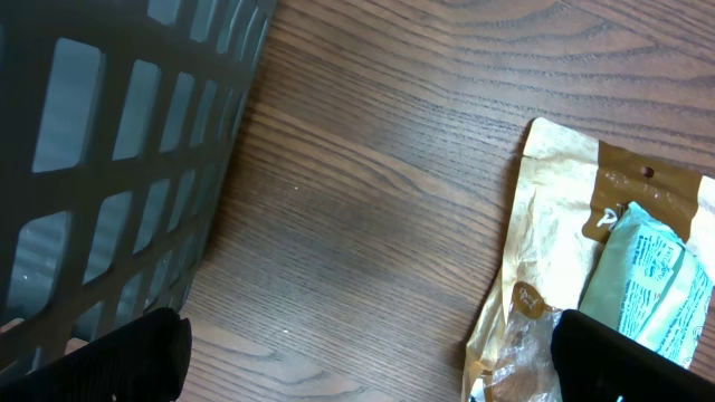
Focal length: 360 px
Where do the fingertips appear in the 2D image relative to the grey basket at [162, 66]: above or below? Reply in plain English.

In the 2D image, the fingertips are below the grey basket at [162, 66].

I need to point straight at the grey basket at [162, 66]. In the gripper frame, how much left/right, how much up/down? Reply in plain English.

It's 6.5 cm to the left and 6.0 cm up.

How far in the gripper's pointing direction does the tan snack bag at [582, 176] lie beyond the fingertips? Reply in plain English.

That'd be 13.1 cm.

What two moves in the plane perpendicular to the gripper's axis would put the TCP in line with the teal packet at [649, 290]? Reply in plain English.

To center the teal packet at [649, 290] on the tool axis, the gripper moves 15.7 cm to the right and 5.6 cm down.

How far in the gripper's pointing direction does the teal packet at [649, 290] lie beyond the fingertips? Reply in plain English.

That'd be 8.2 cm.

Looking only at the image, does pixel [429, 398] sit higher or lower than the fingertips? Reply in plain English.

Pixel [429, 398] is lower in the image.

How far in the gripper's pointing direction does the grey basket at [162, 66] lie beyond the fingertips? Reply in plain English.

That'd be 5.6 cm.

